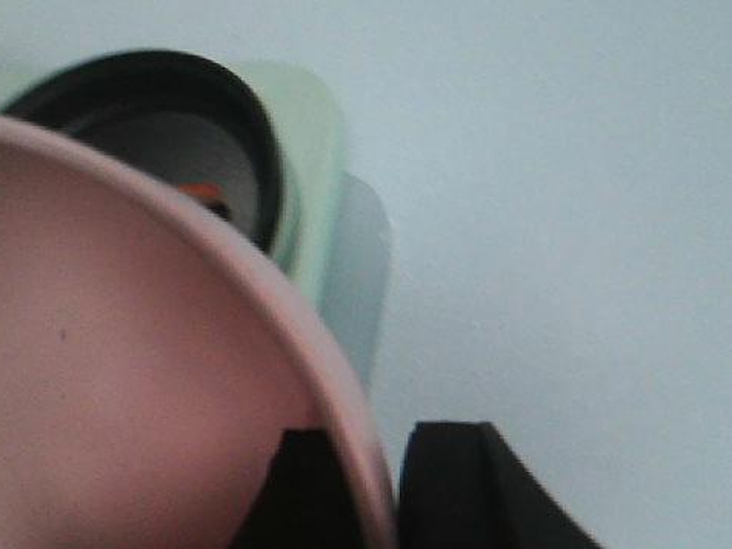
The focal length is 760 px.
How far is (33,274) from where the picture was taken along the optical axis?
137mm

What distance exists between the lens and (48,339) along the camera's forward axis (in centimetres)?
14.3

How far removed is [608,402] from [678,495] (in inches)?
1.74

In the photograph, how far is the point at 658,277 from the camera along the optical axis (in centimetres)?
33.6

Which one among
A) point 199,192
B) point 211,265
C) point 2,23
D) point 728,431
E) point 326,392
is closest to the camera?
point 326,392

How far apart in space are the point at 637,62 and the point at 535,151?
0.071 meters

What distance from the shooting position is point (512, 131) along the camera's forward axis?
1.263 feet

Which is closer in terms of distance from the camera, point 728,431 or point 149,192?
point 149,192

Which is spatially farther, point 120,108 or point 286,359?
point 120,108

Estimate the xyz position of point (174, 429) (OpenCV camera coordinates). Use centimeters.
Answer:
(-3.6, 3.0, 14.5)

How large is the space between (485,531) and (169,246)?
0.232ft

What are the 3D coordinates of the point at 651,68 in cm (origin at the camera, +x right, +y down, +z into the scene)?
(14.3, -10.3, 38.2)

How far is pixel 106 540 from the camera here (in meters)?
0.152

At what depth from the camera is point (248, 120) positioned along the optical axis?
33.3 centimetres

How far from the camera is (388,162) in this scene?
39.4cm

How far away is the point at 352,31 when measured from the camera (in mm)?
437

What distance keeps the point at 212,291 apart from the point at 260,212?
7.07 inches

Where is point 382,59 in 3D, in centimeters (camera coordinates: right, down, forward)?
(0.9, -12.0, 42.4)

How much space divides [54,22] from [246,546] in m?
0.489

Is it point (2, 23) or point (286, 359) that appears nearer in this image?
point (286, 359)

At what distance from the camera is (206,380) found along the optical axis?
0.140 m

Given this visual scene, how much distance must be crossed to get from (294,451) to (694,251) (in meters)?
0.284

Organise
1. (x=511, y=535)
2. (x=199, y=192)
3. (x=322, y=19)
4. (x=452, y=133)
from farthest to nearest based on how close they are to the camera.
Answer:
(x=322, y=19)
(x=452, y=133)
(x=199, y=192)
(x=511, y=535)
